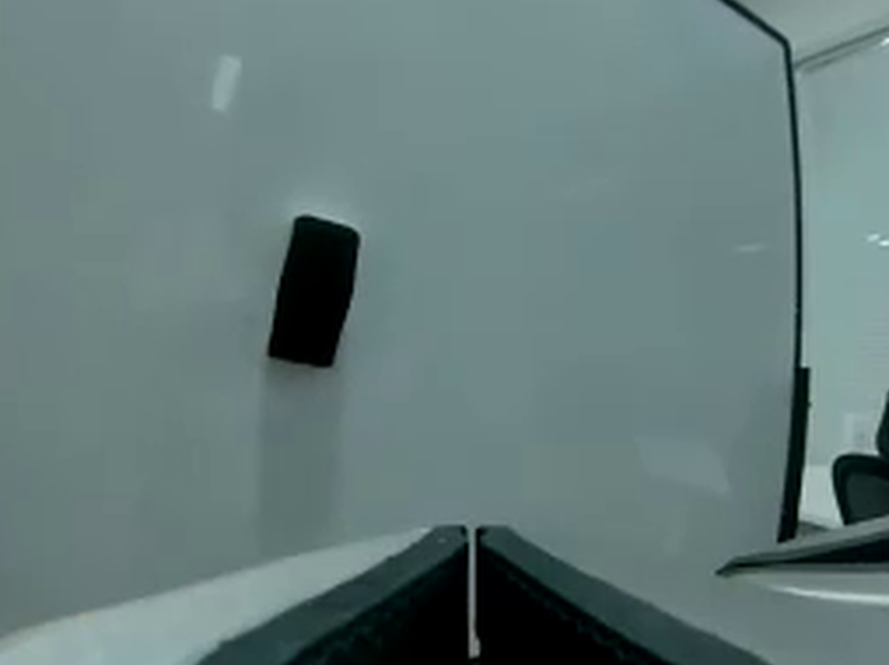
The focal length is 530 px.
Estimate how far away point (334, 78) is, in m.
0.416
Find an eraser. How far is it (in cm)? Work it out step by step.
Location: (309, 292)
Endpoints: (303, 361), (326, 223)
Span in the image = sqrt((326 - 303)^2 + (361 - 223)^2) = 140 px
Physical span ≈ 10.7 cm
Distance = focal length * physical span / span in the image = 530 * 10.7 / 140 = 40.5 cm
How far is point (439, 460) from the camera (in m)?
0.440
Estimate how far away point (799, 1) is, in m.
1.864
